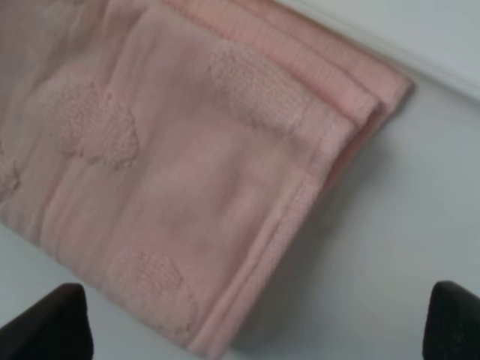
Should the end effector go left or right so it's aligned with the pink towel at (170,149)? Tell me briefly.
Left, that's it.

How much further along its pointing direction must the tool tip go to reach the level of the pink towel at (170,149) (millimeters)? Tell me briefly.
Around 60 mm to go.

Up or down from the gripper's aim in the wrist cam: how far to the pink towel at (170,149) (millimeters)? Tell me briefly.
It's 20 mm up.

